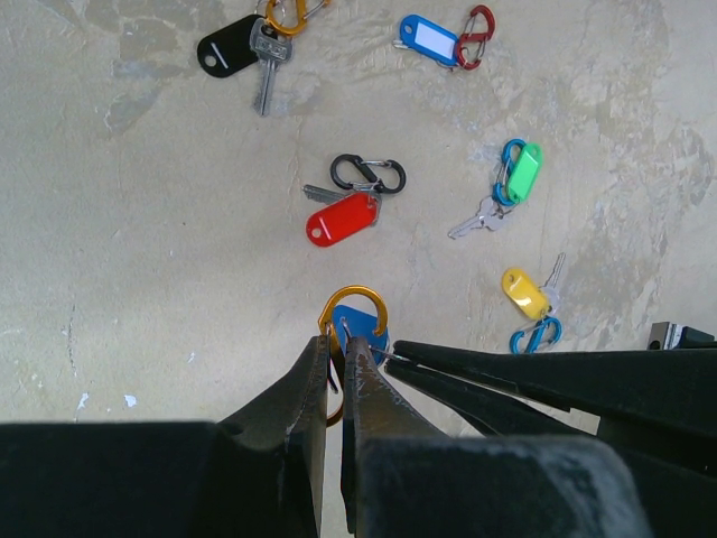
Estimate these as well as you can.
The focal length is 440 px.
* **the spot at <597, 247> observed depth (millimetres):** 375
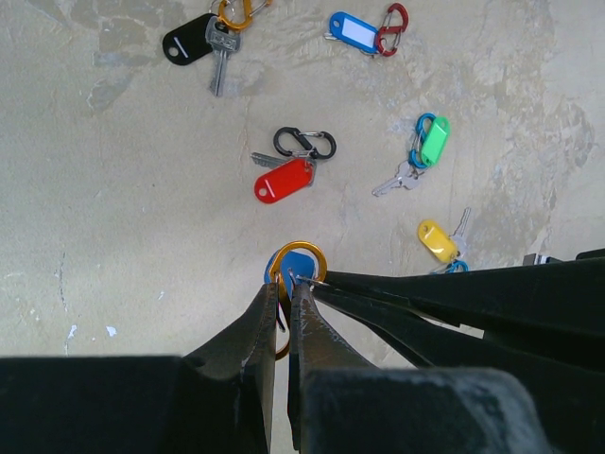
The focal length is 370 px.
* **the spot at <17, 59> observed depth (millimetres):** 211
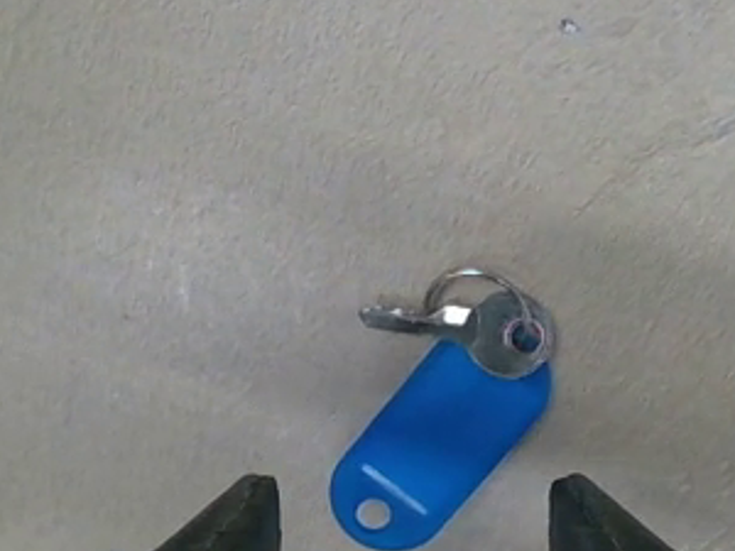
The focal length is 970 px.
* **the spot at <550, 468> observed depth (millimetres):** 170
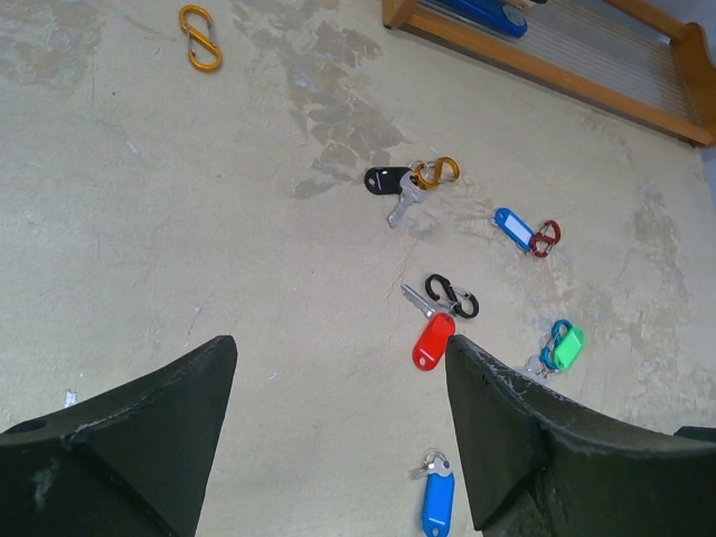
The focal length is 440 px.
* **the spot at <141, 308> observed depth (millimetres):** 251
